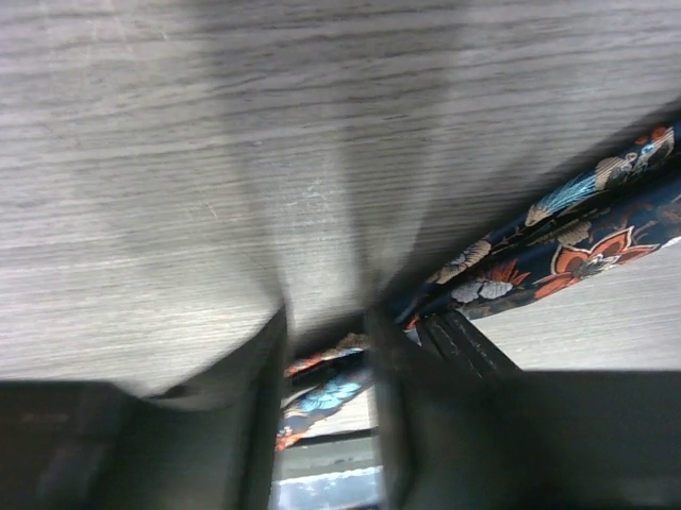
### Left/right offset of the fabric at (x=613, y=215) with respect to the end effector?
77 mm to the right.

